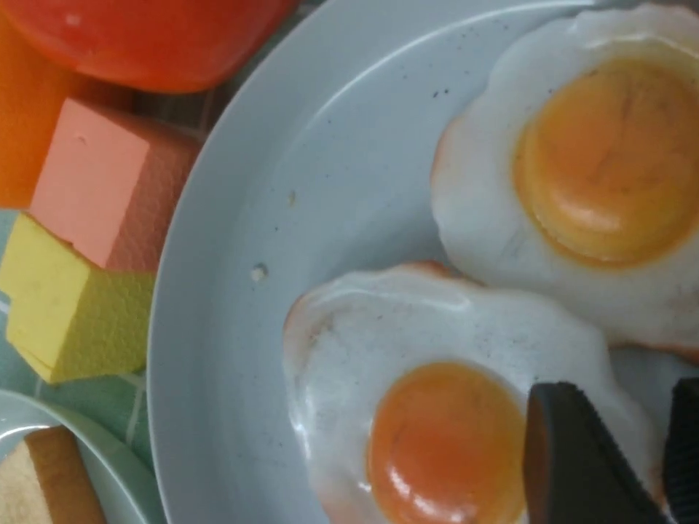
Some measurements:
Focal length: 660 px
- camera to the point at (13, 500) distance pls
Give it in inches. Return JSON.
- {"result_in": 8.4}
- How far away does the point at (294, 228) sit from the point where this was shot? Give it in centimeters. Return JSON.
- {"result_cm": 17.9}
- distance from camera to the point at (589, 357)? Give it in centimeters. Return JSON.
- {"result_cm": 12.6}
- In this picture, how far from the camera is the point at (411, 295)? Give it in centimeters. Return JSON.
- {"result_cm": 14.4}
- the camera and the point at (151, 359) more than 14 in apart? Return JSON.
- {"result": false}
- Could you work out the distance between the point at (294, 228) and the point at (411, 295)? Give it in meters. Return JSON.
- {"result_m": 0.048}
